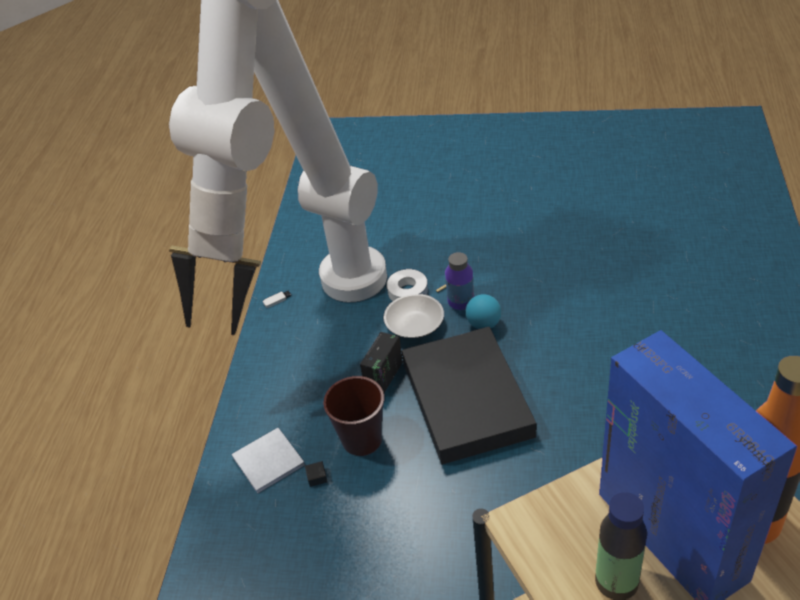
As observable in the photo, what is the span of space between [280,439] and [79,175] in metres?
1.978

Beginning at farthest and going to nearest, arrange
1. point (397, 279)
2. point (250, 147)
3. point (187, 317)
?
point (397, 279)
point (187, 317)
point (250, 147)

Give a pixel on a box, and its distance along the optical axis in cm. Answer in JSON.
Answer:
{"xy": [692, 465], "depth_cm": 76.6}

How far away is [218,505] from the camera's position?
127.8cm

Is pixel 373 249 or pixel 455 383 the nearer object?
pixel 455 383

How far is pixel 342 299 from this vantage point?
5.050 ft

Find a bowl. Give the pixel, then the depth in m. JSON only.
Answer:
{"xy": [413, 315], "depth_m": 1.501}

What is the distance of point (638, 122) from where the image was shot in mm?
1832

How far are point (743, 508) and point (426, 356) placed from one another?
69.7cm

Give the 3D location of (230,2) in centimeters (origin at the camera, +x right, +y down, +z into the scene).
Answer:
(-19.8, -34.7, 106.0)

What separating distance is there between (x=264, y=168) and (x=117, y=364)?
86.6 centimetres

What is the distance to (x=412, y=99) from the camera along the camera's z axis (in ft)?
10.255

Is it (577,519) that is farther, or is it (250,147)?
(250,147)

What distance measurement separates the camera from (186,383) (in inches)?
90.22

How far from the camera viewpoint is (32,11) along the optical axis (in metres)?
3.871

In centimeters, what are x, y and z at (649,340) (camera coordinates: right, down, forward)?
(22.5, 3.6, 81.9)

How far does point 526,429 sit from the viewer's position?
1286mm

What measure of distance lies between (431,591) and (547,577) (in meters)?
0.289

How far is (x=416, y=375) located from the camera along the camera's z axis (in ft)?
4.486
